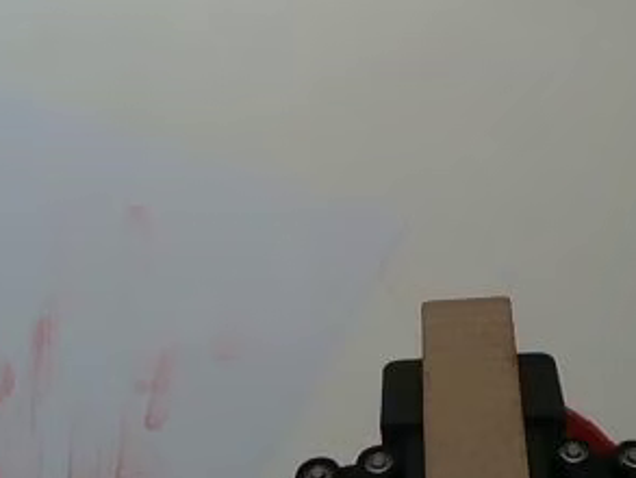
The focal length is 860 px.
Looking at this photo, what's the depth of the spot at (513, 5)?
A: 31.5 cm B: 53.0 cm C: 18.7 cm
A
What's the depth of the spot at (90, 392) in this frame?
A: 23.5 cm B: 13.0 cm C: 7.2 cm D: 42.4 cm
A
Which is the more distant of the spot at (504, 109) and the spot at (574, 287)?
A: the spot at (574, 287) B: the spot at (504, 109)
B
